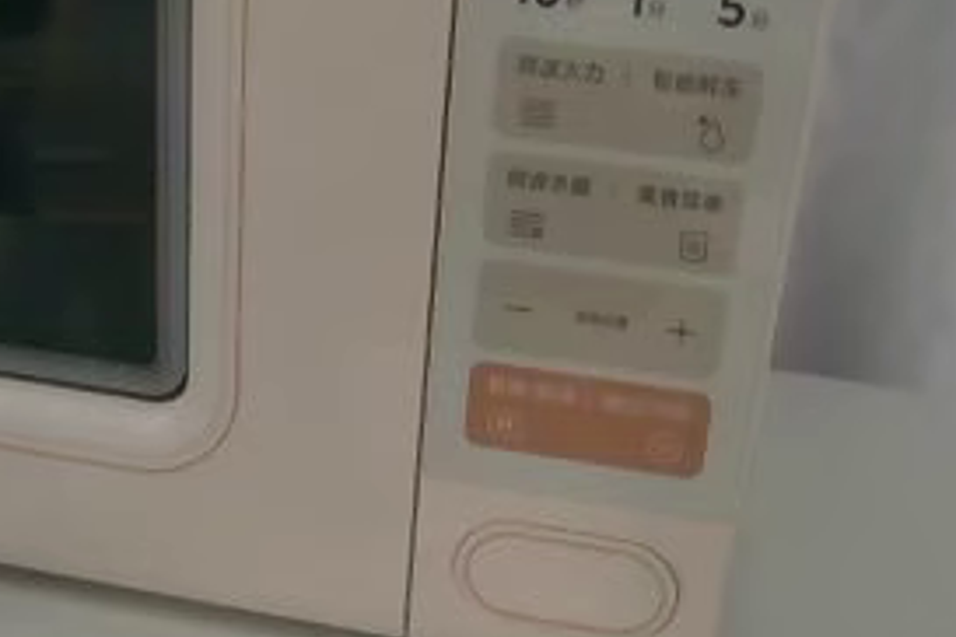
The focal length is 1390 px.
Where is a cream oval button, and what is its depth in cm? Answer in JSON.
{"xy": [586, 582], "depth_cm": 35.2}
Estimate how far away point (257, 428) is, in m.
0.356
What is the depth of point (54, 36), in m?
0.334
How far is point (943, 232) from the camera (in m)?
0.640
